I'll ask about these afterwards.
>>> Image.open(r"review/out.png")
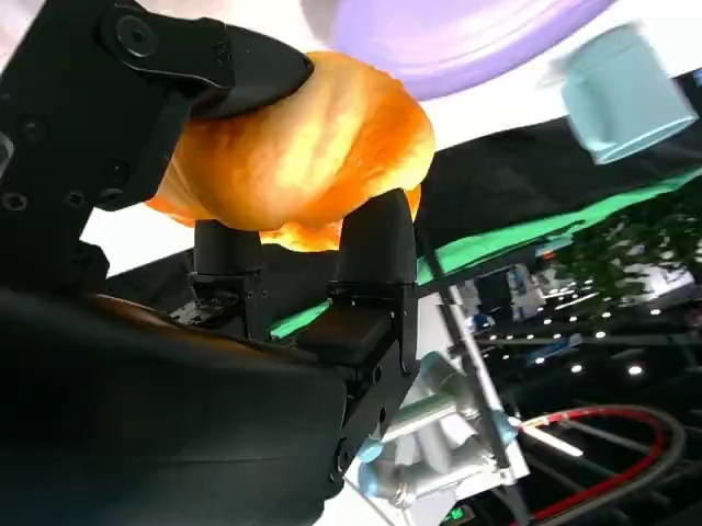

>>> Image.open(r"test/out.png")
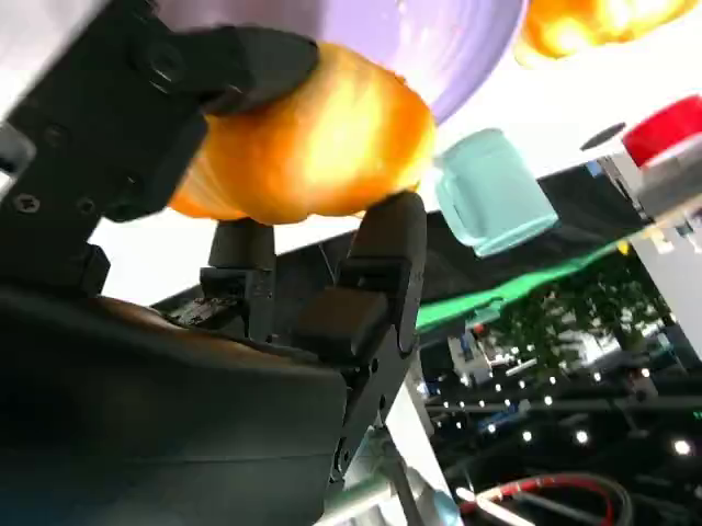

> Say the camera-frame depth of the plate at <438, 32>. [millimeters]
Looks like 220 millimetres.
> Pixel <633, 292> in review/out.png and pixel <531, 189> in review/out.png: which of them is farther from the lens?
I'd go with pixel <633, 292> in review/out.png.
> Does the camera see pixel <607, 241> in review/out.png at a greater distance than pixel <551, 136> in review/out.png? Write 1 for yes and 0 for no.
1
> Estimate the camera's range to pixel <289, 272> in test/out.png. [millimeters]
815 millimetres or so.
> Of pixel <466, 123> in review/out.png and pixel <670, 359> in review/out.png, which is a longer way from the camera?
Farther: pixel <670, 359> in review/out.png
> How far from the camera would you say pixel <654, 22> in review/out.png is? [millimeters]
Around 374 millimetres.
